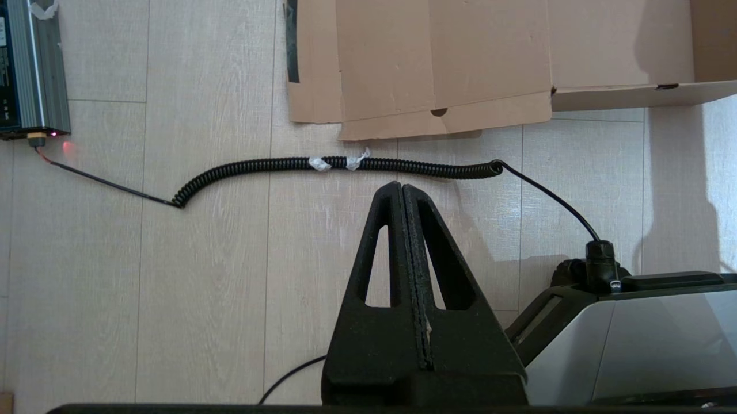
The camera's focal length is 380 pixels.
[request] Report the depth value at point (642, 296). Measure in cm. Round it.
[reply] approximately 39 centimetres
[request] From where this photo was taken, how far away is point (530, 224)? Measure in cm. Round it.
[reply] approximately 62 centimetres
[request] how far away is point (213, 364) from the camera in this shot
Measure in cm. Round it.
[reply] approximately 61 centimetres
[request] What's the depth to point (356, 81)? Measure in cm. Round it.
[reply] approximately 60 centimetres
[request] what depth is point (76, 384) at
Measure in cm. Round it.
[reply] approximately 62 centimetres
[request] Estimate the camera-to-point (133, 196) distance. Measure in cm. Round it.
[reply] approximately 61 centimetres
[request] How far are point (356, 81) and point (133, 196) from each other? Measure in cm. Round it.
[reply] approximately 41 centimetres
